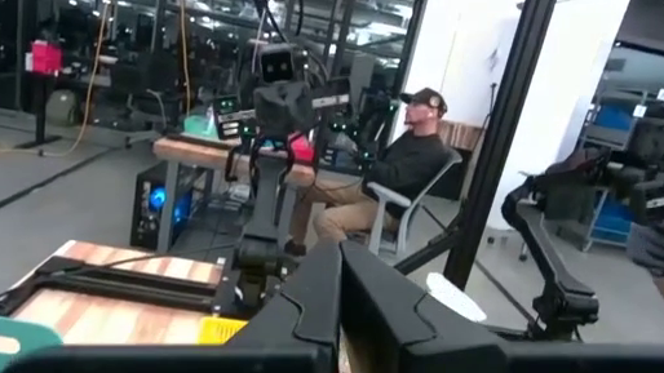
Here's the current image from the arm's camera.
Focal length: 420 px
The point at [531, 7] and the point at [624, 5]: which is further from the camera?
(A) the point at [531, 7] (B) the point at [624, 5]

(B) the point at [624, 5]

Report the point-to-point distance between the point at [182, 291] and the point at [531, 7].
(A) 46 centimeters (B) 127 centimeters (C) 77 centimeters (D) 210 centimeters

(C) 77 centimeters

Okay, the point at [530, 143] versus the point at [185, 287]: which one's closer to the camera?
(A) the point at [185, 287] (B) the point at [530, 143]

(A) the point at [185, 287]

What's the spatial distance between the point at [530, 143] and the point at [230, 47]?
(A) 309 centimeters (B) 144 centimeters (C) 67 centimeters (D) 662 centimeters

(A) 309 centimeters

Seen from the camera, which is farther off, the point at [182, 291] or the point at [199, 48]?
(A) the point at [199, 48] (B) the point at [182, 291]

(A) the point at [199, 48]

